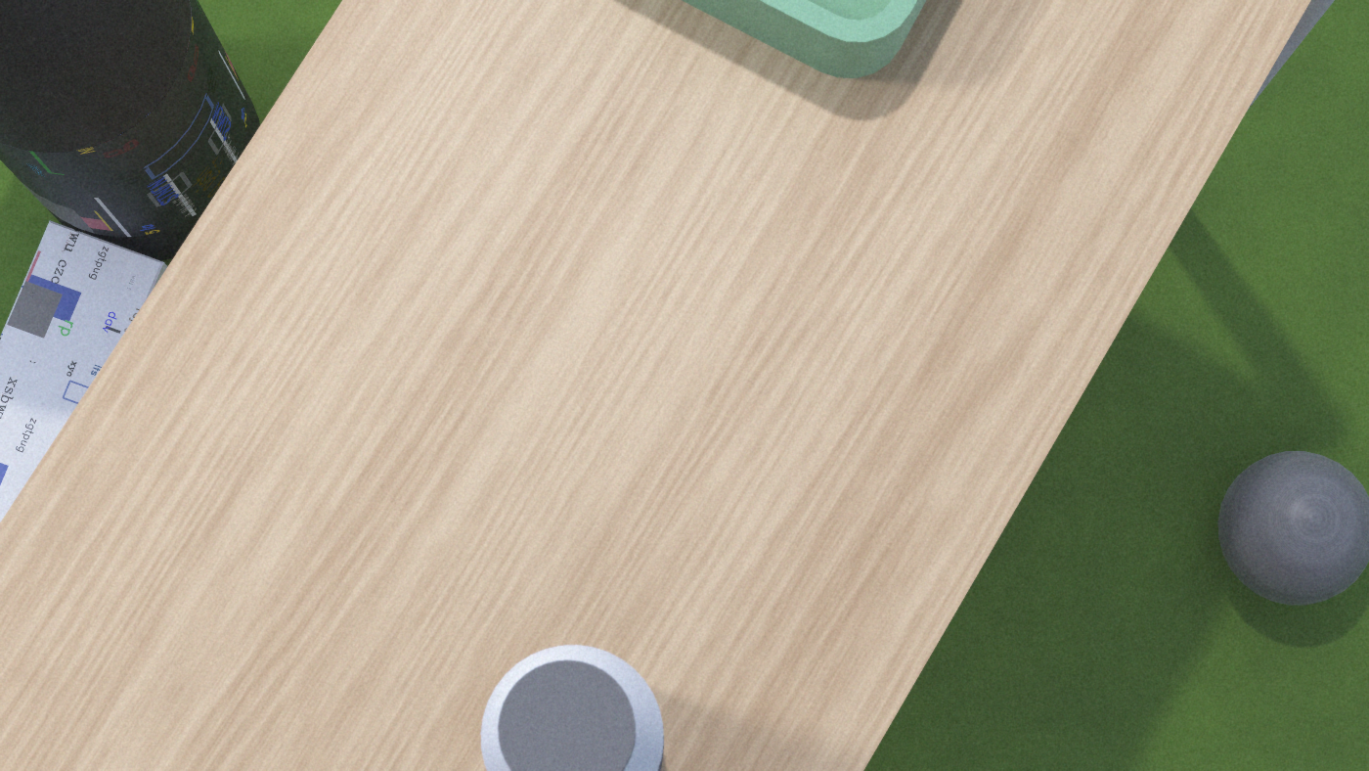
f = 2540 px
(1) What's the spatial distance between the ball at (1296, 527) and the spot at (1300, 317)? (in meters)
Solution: 0.107 m
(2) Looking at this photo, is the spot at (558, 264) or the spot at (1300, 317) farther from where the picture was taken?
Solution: the spot at (1300, 317)
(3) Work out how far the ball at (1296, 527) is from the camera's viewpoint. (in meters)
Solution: 0.909 m
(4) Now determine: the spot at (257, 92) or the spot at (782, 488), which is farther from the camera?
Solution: the spot at (257, 92)
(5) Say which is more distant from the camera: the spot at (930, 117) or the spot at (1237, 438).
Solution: the spot at (1237, 438)
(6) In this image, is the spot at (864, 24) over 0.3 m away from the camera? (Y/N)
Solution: Y
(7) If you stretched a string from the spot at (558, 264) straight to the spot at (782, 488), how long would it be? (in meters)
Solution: 0.087 m
